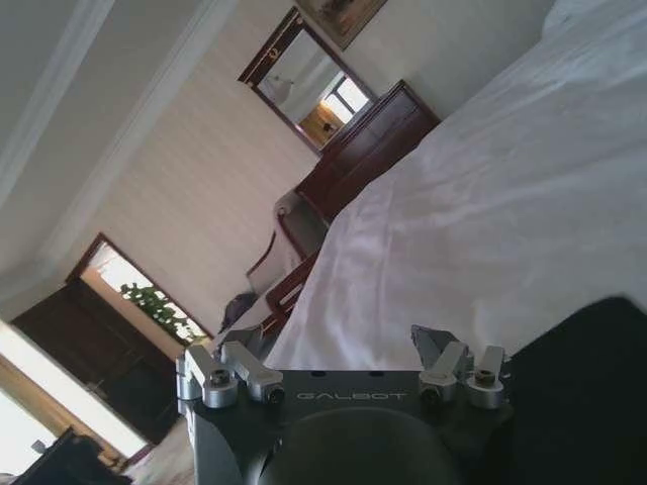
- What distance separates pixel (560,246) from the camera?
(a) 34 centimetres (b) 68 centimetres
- a
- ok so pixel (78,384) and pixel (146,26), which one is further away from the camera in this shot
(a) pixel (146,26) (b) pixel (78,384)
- b
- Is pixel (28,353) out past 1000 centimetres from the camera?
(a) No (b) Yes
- a
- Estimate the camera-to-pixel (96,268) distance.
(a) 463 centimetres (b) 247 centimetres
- a
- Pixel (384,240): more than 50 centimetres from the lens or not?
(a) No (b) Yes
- b
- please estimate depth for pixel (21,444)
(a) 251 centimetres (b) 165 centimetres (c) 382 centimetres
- c
